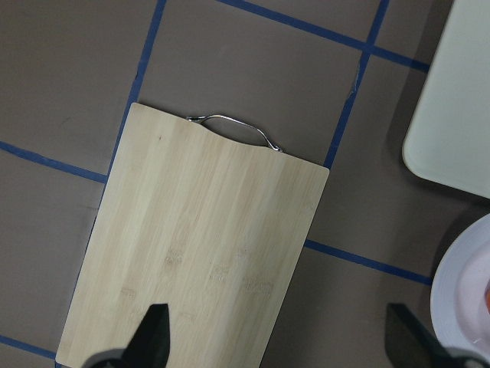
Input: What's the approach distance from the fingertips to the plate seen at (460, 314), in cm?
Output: about 24.9 centimeters
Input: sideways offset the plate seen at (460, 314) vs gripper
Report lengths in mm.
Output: right by 239 millimeters
